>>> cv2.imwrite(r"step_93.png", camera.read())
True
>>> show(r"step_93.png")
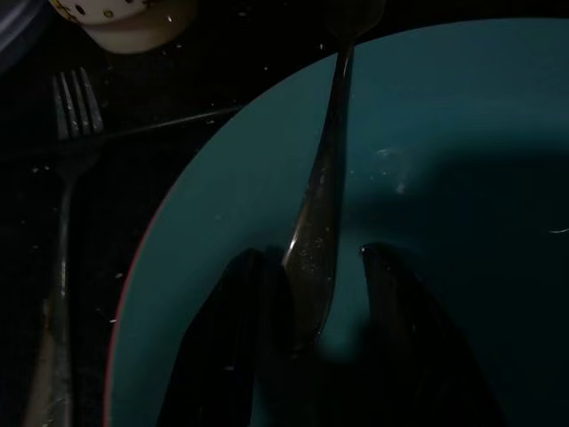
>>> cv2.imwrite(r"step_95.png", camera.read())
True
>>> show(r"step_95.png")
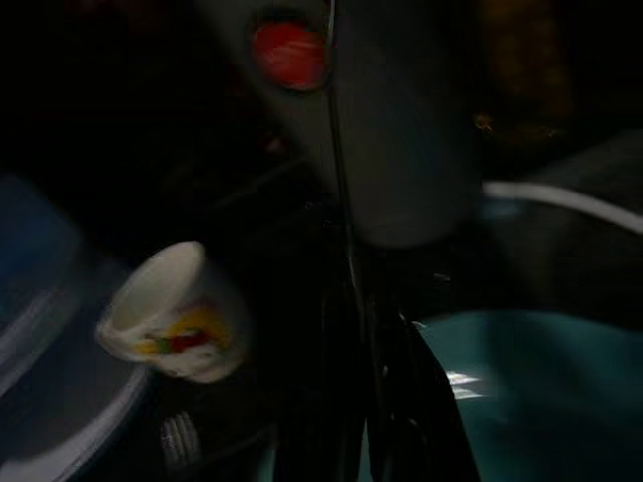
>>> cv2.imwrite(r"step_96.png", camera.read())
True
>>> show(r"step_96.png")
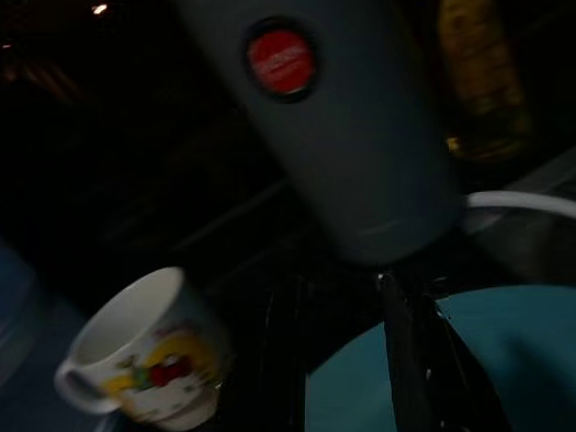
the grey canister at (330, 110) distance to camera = 26.2 centimetres
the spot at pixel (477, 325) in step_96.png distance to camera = 20.8 centimetres
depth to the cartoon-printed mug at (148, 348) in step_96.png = 26.1 centimetres
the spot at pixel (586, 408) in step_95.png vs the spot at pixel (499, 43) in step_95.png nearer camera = the spot at pixel (586, 408) in step_95.png
